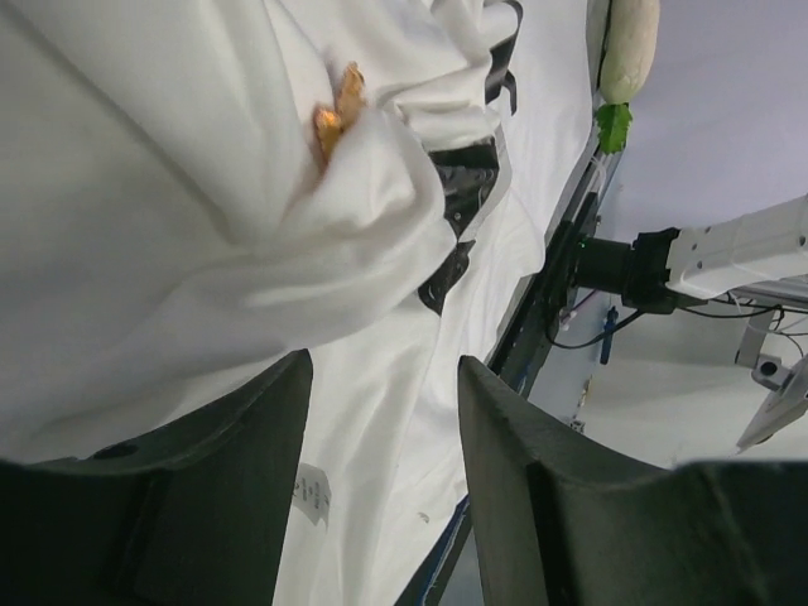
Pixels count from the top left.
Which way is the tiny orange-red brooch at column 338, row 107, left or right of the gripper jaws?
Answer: left
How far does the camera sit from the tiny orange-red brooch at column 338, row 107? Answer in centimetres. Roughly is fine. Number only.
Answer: 17
